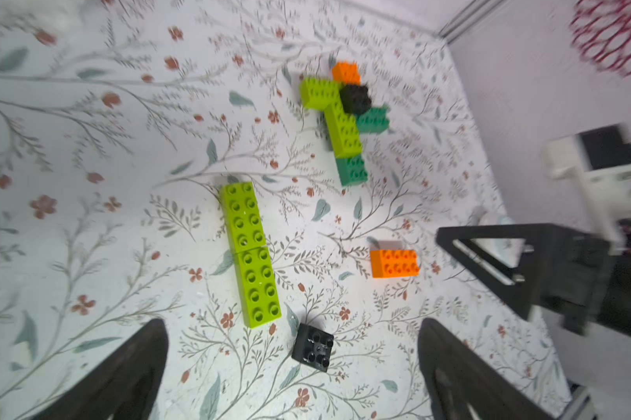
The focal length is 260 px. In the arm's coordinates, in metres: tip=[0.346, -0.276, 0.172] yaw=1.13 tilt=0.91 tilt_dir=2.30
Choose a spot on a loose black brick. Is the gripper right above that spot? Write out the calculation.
Loose black brick: pixel (313, 346)
Going straight down, the gripper lands at: (210, 301)
Error right in the picture ≈ 0.101 m
Error up in the picture ≈ -0.041 m
Picture right, in the arm's axes = (cos(yaw), sin(yaw)) = (cos(1.13), sin(1.13)) = (0.427, 0.904)
Picture up, in the arm's axes = (-sin(yaw), cos(yaw)) = (-0.904, 0.427)
Move = error right × picture right + error up × picture up = 0.101 × (0.427, 0.904) + (-0.041) × (-0.904, 0.427) = (0.080, 0.074) m
New position = tip + move = (0.346, -0.276) + (0.080, 0.074) = (0.426, -0.202) m
Distance to move = √(0.080² + 0.074²) = 0.109 m
Lined up (within 0.02 m)? 0.109 ≥ 0.02, so no
